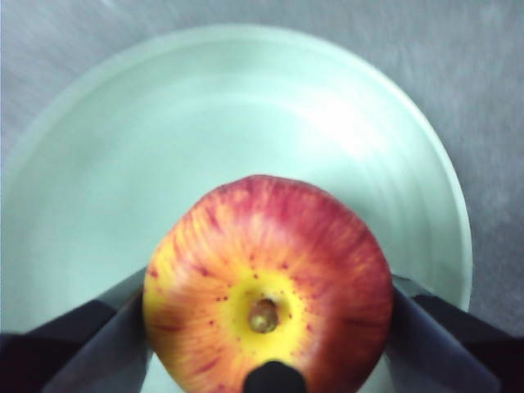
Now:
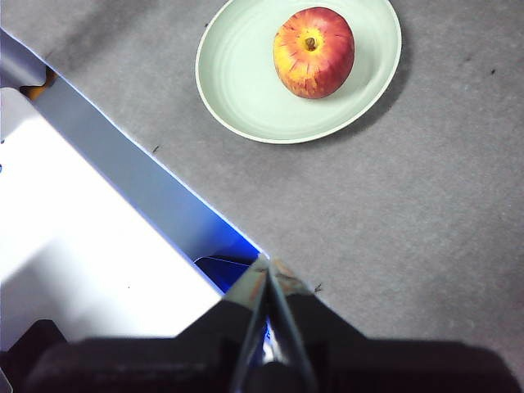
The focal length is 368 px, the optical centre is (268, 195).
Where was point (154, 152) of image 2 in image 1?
out of view
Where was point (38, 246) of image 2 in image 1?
out of view
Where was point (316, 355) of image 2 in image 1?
on the gripper
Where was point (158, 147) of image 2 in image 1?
out of view
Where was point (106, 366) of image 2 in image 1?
on the gripper
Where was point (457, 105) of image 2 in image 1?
out of view
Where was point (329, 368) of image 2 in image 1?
on the gripper
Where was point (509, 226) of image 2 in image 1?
out of view
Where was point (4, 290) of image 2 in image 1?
out of view
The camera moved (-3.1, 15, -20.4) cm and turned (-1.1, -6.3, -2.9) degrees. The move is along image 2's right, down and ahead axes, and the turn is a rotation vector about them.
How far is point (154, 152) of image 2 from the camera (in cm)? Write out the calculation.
In image 1: out of view, so can't triangulate
Estimated depth ≈ 38.8 cm
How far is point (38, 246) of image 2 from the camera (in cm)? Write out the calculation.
In image 1: out of view, so can't triangulate
Estimated depth ≈ 38.4 cm
